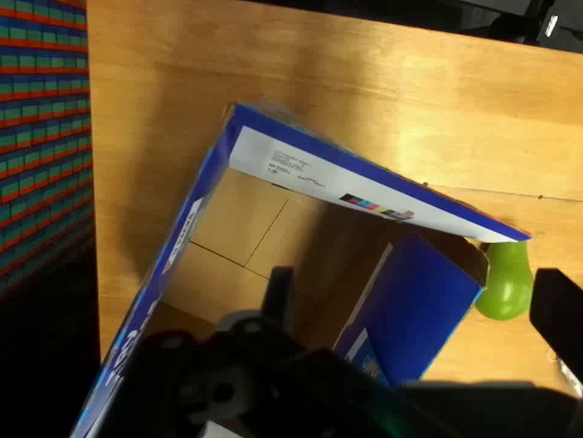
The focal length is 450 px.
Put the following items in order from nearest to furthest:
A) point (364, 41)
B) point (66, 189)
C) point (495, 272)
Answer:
point (364, 41) < point (495, 272) < point (66, 189)

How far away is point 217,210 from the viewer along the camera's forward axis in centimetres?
45.1

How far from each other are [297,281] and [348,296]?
8.8 centimetres

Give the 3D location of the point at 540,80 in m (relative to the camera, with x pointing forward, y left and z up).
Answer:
(0.410, -0.240, 0.133)

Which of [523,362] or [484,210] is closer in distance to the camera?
[484,210]

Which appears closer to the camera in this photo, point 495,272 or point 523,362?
point 495,272

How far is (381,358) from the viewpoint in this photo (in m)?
0.286

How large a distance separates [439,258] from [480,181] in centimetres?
22.2

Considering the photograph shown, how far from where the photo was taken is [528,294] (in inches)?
17.33

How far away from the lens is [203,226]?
0.456 m

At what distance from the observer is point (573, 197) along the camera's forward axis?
448mm

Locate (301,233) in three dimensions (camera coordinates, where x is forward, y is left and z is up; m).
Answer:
(0.460, -0.011, -0.015)

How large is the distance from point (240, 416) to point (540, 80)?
16.87 inches

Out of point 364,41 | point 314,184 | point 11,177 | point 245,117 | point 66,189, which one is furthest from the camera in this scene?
point 66,189

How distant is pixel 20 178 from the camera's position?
30.65 inches

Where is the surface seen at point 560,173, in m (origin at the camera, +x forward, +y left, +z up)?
(0.440, -0.279, 0.047)

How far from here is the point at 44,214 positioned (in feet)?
2.861

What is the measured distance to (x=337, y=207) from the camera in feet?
1.476

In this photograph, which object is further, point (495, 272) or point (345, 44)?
point (495, 272)

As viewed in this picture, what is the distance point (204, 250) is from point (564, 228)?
1.260 ft

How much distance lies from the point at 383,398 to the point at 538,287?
9.7cm

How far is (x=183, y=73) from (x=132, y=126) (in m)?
0.069

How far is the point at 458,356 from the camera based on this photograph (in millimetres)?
511
